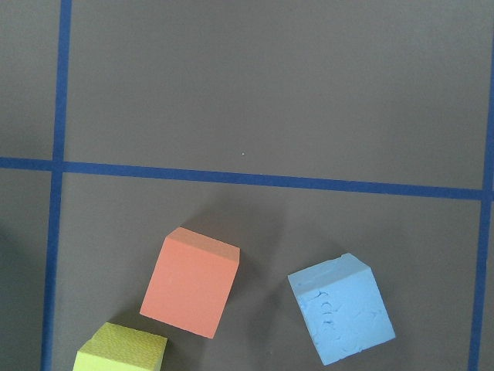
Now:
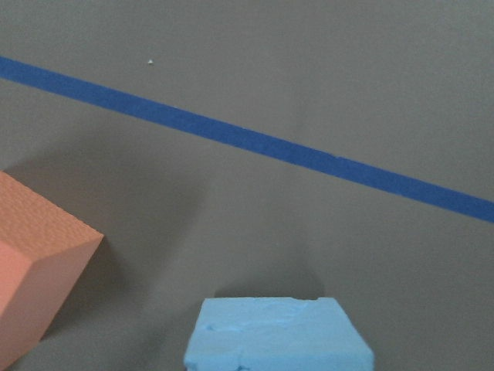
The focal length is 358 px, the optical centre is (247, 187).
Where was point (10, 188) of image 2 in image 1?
[192, 234]
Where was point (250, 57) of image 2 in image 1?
[294, 140]
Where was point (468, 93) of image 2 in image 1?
[409, 134]
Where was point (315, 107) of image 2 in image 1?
[332, 158]
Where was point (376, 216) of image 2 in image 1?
[376, 207]
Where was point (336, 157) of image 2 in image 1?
[349, 181]
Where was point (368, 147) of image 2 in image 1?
[364, 173]
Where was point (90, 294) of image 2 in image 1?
[238, 279]
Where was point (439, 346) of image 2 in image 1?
[423, 267]
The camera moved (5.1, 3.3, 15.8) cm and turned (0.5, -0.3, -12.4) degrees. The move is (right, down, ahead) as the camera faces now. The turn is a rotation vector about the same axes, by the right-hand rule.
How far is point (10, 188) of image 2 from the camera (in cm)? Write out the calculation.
Same point in image 1: (192, 234)
Lens distortion: small
Corrected for the turn = (192, 234) rotated by (-0.5, 0.3, 12.4) degrees = (185, 224)
Disparity in x = 185 - 10 = 175 px
Pixels from centre = 185 - 247 = -62 px
Depth = (focal length * move right - pixels from centre * move ahead) / disparity = (358 * 5.1 - (-62) * 15.8) / 175 = (1825.8 - (-979.6)) / 175 = 2805.4 / 175 = 16.0 cm
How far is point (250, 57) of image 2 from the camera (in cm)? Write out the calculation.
Same point in image 1: (294, 140)
Lens distortion: small
Corrected for the turn = (294, 140) rotated by (-0.5, 0.3, 12.4) degrees = (305, 154)
Disparity in y = 154 - 57 = 97 px
Pixels from centre = 154 - 187 = -33 px
Depth = (focal length * move down - pixels from centre * move ahead) / disparity = (358 * 3.3 - (-33) * 15.8) / 97 = (1181.4 - (-521.4)) / 97 = 1702.8 / 97 = 17.6 cm
